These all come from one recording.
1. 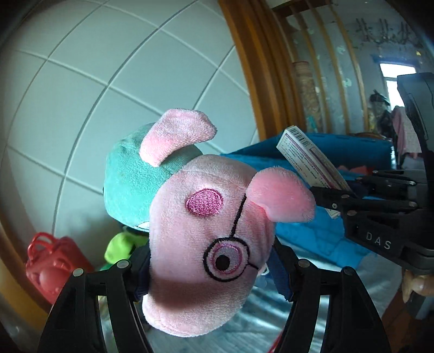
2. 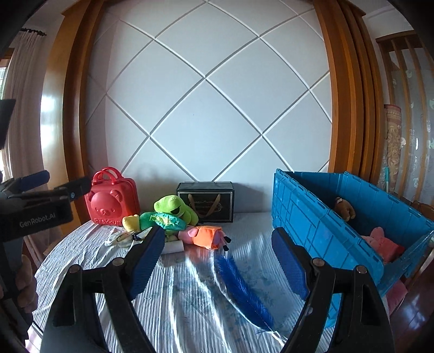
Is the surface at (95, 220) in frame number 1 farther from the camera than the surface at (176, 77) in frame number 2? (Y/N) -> N
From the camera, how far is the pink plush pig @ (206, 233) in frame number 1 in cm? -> 7.7 centimetres
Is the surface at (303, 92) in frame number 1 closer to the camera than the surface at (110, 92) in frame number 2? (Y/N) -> N
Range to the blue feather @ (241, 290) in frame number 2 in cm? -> 41.9 centimetres
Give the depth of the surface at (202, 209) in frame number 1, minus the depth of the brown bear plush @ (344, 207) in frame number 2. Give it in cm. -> -46.2 centimetres
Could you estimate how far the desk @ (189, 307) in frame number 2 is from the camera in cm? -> 38.3 centimetres
